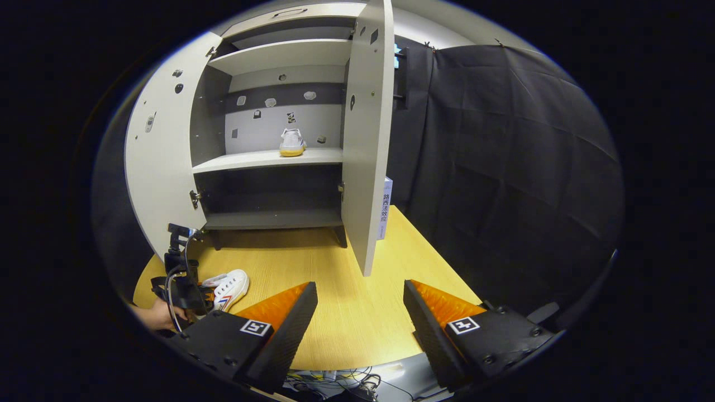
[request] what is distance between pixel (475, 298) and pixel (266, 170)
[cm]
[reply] 91.7
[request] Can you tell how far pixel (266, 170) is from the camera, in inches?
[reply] 26.5
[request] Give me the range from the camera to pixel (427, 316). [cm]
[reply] 8.1
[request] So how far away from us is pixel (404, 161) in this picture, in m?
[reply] 1.028
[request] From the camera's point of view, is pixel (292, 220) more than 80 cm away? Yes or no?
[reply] No.
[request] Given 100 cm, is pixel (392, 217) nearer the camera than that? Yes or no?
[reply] Yes.
